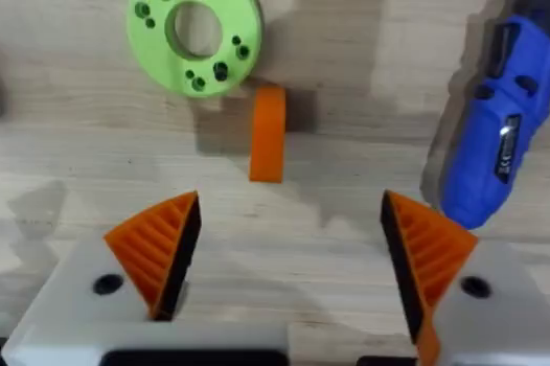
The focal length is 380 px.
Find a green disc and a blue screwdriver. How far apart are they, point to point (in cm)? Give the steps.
Green disc: at (197, 76), depth ≈ 26.4 cm
Blue screwdriver: at (535, 37), depth ≈ 24.1 cm
Difference across the image ≈ 21.9 cm
Depth difference = 26.4 - 24.1 = 2.3 cm
Straight-line distance = √(difference across the image² + depth difference²) = √(21.9² + 2.3²) = 22.0 cm
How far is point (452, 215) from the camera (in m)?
0.297
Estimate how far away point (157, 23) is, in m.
0.250
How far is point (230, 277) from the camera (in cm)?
36.8
